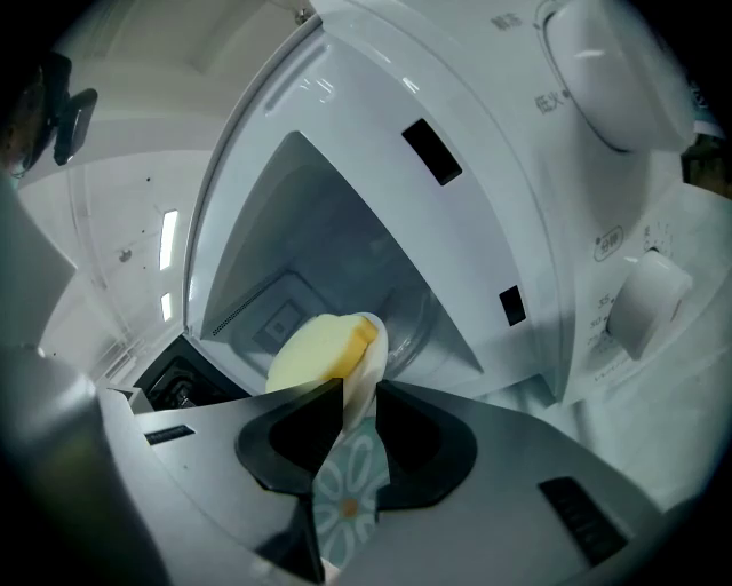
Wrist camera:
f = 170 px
Checking: how far is the point at (333, 158) from my camera right now? Reply in plain English.
Approximately 0.056 metres.
how much further back is the point at (347, 371) compared to the point at (422, 203)
Reply in plain English.
The gap is 0.059 metres.
Which one is deeper in the image, the point at (323, 277) or the point at (397, 266)? Reply in plain English.
the point at (323, 277)
Give the depth of the open microwave @ (333, 228) relative to the camera. Reply in plain English.
Around 0.330 metres.
From where this photo was taken, how far away is the point at (262, 158)? Reply in plain English.
About 0.059 metres.
What's the distance to the point at (461, 359) from the camera position? Reply in plain English.
0.119 metres from the camera.
Work out how far the point at (347, 371) is from the open microwave @ (333, 228). Reply in plain English.
Roughly 0.287 metres.
